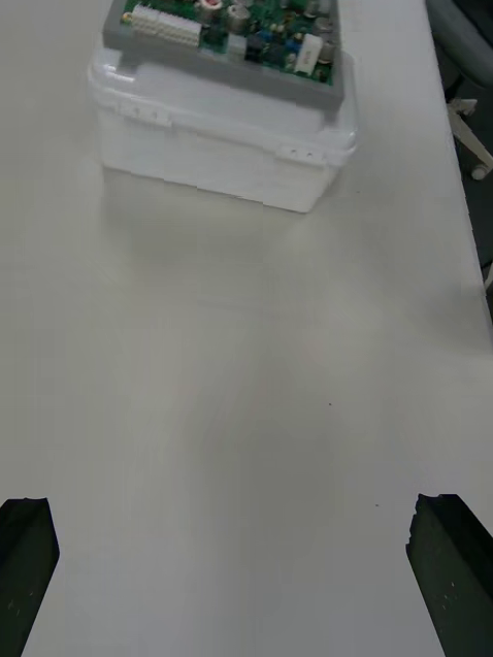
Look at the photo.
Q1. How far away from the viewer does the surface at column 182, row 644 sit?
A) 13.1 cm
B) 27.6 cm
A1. B

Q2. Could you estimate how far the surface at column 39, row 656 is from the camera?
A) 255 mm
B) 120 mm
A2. A

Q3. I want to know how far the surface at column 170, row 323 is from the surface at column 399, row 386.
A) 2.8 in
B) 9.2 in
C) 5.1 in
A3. B

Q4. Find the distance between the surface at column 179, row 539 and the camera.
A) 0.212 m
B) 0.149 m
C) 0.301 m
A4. C

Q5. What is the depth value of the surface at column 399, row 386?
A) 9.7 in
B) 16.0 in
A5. B

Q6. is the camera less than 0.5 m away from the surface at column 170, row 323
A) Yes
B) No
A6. A

